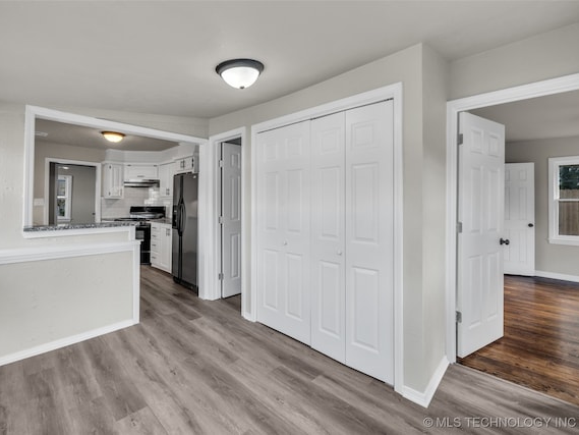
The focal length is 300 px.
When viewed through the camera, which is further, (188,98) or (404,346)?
(188,98)

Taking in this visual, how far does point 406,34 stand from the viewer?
75.5 inches

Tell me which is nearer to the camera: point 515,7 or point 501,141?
point 515,7

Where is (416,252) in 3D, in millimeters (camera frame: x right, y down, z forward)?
(867, 236, 2087)

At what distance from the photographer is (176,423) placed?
184 cm

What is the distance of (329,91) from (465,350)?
8.14ft

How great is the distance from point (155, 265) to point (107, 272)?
3.18 meters

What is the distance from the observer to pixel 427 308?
2.14 metres

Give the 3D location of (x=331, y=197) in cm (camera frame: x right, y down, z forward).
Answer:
(36, -17, 260)

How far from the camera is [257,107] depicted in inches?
129

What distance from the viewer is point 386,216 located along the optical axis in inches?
88.5

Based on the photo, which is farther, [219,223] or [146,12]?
[219,223]

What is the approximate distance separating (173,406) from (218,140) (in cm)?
294

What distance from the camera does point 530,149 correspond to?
5504 millimetres

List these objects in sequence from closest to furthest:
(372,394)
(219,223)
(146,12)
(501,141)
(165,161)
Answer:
(146,12)
(372,394)
(501,141)
(219,223)
(165,161)

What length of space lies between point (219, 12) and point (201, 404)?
2395 mm

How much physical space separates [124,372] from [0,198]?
6.18 feet

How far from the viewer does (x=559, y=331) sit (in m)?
3.14

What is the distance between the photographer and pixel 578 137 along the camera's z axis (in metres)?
5.08

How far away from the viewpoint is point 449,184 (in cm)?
243

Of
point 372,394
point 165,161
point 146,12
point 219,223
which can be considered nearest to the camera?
point 146,12

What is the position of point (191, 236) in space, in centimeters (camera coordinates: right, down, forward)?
(-145, 29, 449)

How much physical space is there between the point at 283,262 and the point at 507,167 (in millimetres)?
4903
